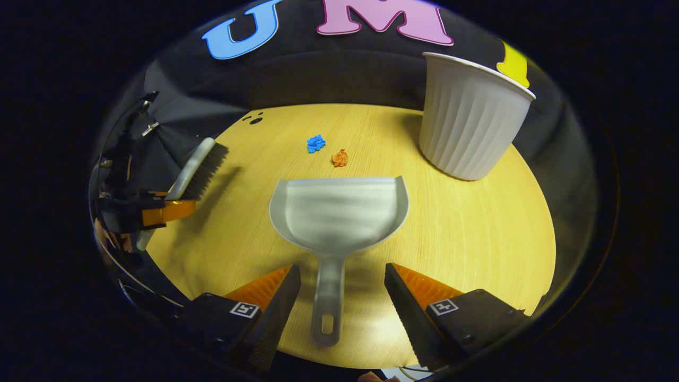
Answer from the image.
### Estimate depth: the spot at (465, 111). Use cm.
16.2cm

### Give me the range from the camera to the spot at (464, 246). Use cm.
19.7cm

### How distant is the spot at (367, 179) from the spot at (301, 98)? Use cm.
46.9cm

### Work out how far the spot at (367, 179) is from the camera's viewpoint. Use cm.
27.4cm

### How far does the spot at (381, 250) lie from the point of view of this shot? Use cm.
21.4cm

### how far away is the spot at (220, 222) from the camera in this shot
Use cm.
26.2cm

